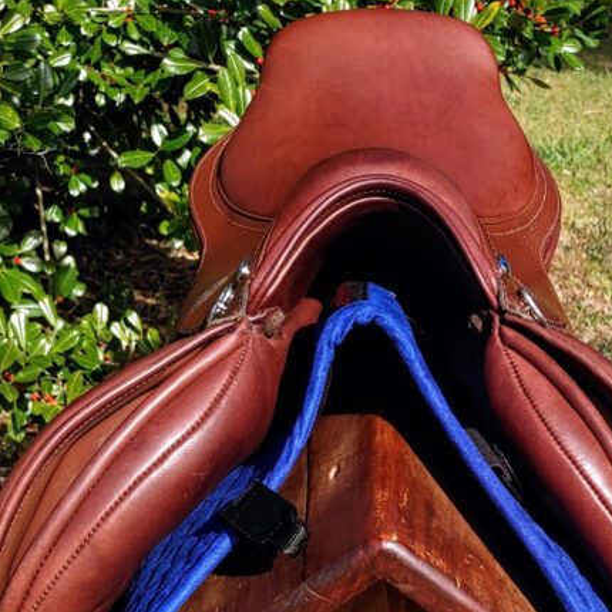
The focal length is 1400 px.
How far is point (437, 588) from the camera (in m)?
0.96
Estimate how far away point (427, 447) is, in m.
1.08
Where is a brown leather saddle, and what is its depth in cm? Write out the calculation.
Position in the image: (490, 329)
Opposite edges: (29, 449), (604, 357)
Size in the image = √((604 - 29)² + (449 - 357)²) = 582 px
Real size ≈ 43.0 cm
Distance from the camera = focal length · real size / size in the image = 1400 · 43.0 / 582 = 103.4 cm
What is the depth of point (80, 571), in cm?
97.5
